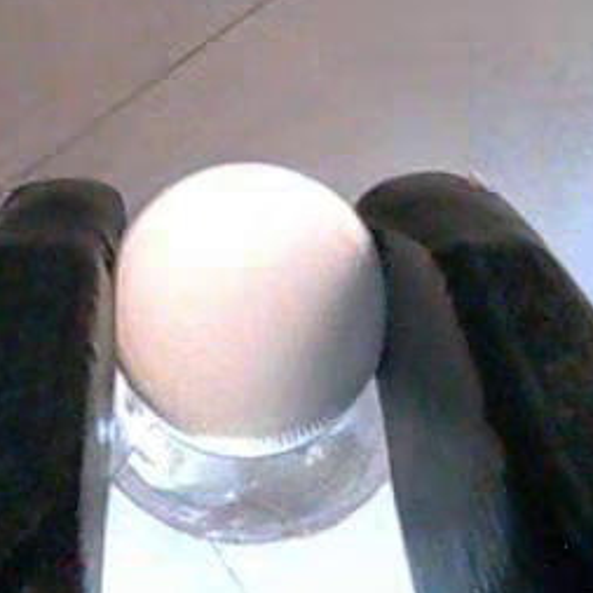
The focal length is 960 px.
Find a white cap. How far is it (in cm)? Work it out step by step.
Pixel: (249, 273)
Opposite edges: (251, 165), (251, 453)
Size in the image = 453 - 165 = 288 px
Actual size ≈ 2.6 cm
Depth = focal length × actual size / size in the image = 960 × 2.6 / 288 = 8.7 cm
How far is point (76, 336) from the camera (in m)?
0.07
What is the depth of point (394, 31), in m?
0.63
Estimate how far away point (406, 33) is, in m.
0.62
